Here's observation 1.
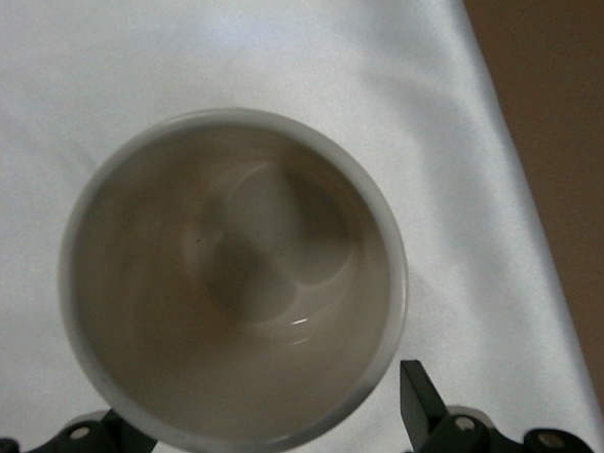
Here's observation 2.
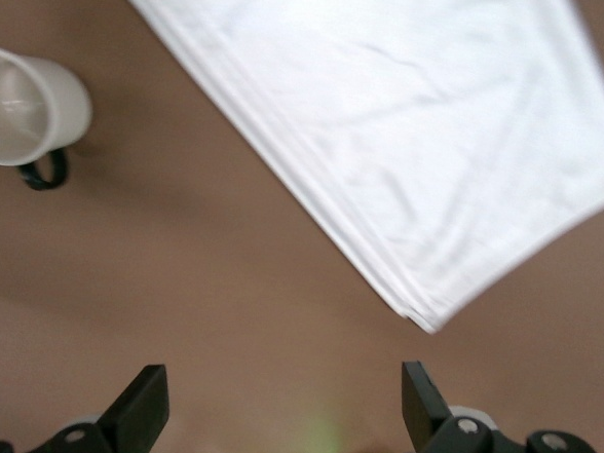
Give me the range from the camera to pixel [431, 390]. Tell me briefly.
Maybe 0.124 meters.
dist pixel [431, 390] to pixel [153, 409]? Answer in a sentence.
They're about 0.093 meters apart.
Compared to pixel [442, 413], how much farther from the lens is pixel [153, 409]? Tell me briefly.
0.024 meters behind.
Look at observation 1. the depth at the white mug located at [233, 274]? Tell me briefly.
Estimated at 0.181 meters.
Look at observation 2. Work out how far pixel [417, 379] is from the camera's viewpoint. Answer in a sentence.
Pixel [417, 379] sits about 0.132 meters away.
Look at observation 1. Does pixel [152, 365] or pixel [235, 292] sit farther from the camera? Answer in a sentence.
Pixel [235, 292] sits farther back.
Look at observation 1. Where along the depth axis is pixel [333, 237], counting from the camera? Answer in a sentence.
It's 0.180 meters away.
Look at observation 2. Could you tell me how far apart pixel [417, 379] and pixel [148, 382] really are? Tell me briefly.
Roughly 0.090 meters.
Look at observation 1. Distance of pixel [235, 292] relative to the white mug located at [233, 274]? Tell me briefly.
Just about 0.008 meters.
